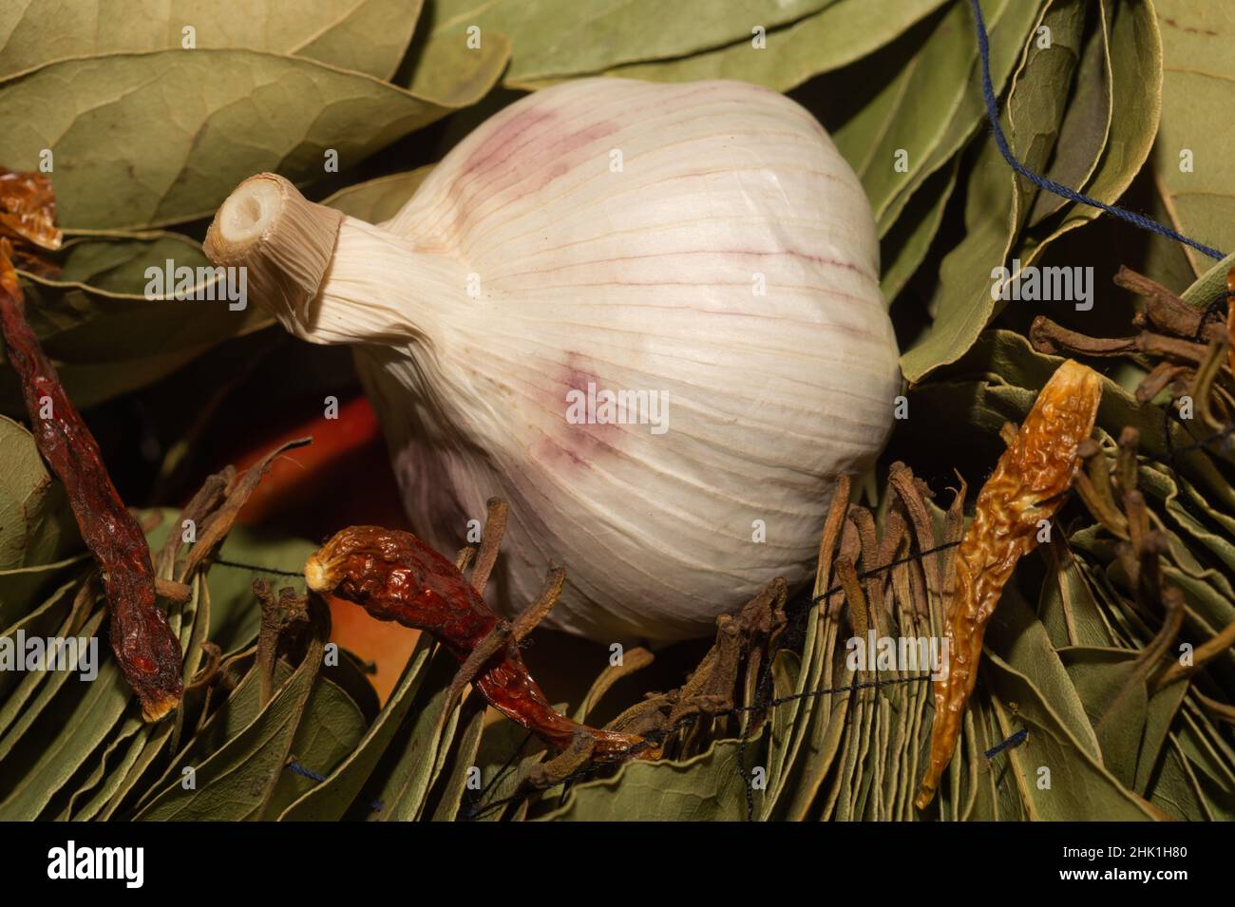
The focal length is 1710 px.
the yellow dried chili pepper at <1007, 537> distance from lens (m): 0.168
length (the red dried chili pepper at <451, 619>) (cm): 3.7
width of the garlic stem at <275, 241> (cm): 1.3
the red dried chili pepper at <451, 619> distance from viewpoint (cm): 17.2
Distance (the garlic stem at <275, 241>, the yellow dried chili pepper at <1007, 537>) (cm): 7.7
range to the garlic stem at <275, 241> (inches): 6.6
